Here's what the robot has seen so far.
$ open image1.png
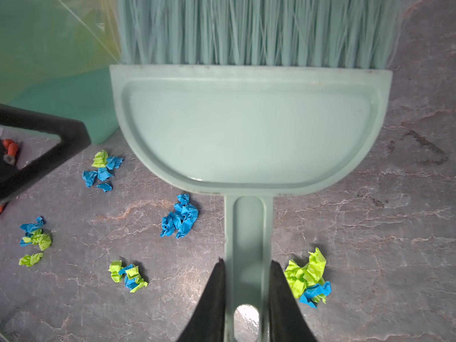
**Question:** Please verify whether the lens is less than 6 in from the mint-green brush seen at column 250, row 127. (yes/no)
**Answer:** Yes

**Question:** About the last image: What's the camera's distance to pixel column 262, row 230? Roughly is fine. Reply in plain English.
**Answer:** Roughly 4 in from the viewpoint.

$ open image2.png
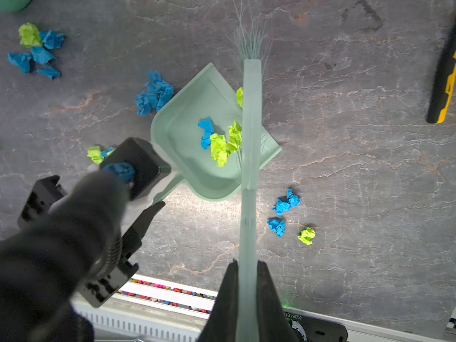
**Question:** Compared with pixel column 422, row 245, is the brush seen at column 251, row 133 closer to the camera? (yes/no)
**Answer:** Yes

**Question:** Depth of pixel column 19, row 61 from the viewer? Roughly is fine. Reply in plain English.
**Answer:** The camera is 12 in from pixel column 19, row 61.

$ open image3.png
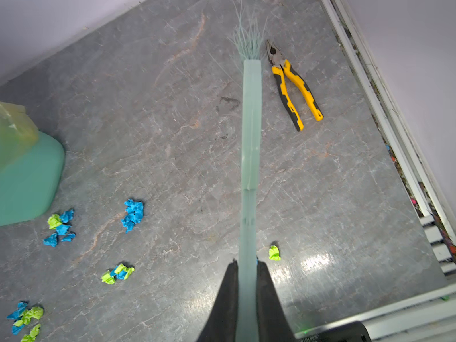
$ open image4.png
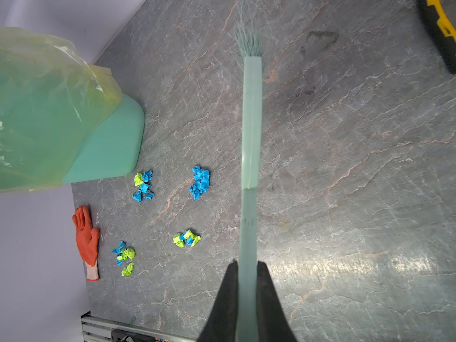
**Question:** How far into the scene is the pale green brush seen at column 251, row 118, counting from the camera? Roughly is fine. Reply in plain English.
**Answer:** About 4 in from the camera.

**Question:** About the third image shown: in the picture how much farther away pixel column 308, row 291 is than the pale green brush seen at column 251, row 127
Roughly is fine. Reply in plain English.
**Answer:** By about 9 in.

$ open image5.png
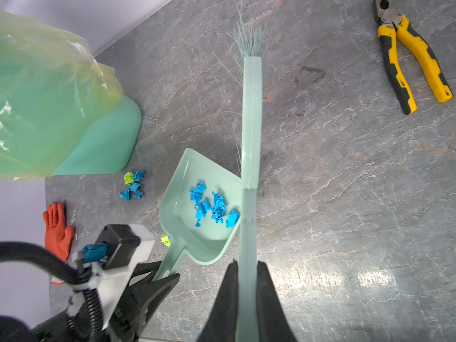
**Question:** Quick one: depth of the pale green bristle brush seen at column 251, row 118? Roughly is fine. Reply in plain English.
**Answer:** Close to 4 in.

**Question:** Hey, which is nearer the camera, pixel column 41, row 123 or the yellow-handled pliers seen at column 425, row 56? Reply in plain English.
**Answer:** The closer one is the yellow-handled pliers seen at column 425, row 56.

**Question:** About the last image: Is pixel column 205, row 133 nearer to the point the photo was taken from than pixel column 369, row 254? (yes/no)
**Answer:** No

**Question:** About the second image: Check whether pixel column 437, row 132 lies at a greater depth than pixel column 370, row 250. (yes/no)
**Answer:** No

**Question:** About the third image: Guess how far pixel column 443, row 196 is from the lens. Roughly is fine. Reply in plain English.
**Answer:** 12 in.

